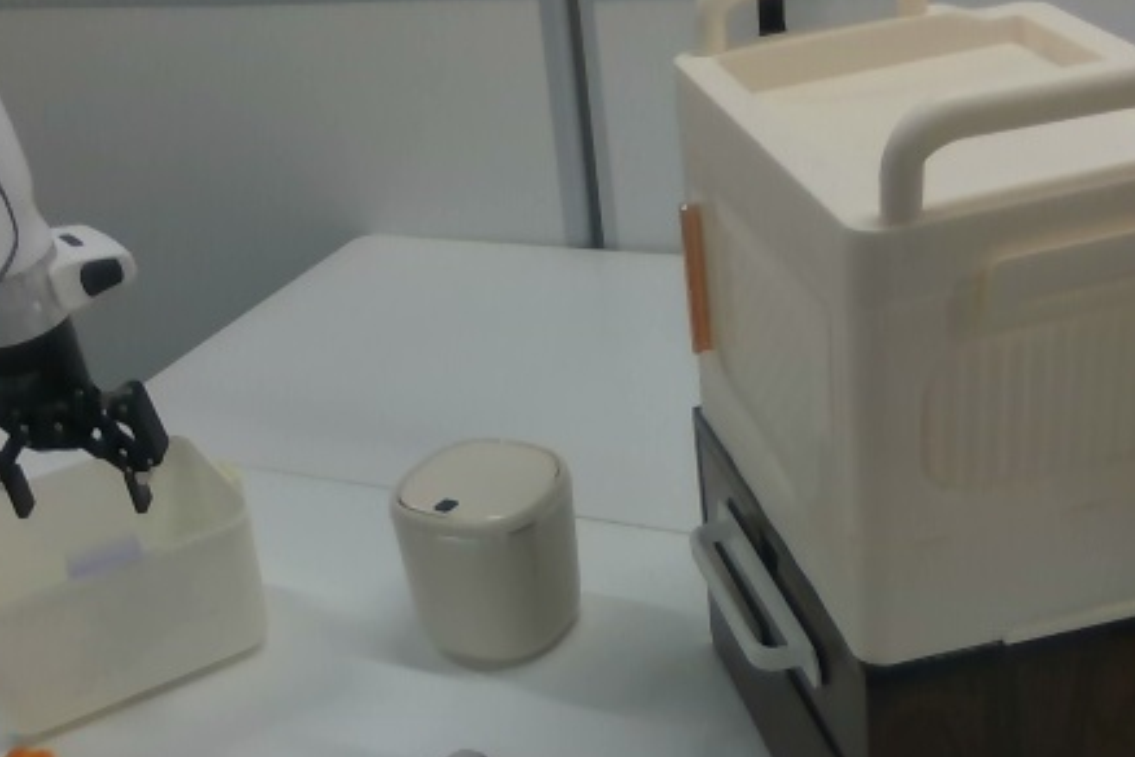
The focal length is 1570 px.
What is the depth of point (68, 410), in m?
1.123
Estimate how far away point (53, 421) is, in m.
1.121
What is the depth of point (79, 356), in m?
1.105
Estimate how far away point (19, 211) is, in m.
1.014
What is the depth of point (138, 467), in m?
1.160
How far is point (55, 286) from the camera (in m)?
1.053
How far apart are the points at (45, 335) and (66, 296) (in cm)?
3.5
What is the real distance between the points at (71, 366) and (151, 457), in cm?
8.9
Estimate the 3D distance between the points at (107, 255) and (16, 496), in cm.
21.2
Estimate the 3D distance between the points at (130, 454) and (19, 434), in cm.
7.9
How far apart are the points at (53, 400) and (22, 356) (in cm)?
4.1
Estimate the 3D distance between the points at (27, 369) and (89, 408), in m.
0.059
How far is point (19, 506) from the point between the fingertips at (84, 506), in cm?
4.7
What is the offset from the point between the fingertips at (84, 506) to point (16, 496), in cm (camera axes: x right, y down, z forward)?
-4.6, -0.7, -1.6
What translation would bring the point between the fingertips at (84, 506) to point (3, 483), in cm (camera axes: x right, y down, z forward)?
-5.4, -1.6, -2.0
